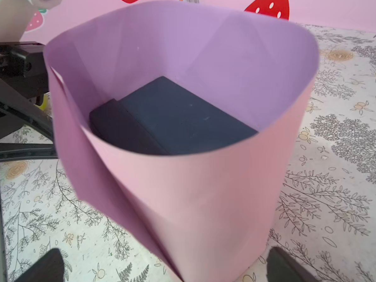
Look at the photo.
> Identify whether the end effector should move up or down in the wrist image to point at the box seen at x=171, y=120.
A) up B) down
A)
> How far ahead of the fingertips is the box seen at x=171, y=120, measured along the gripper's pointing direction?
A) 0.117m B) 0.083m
B)
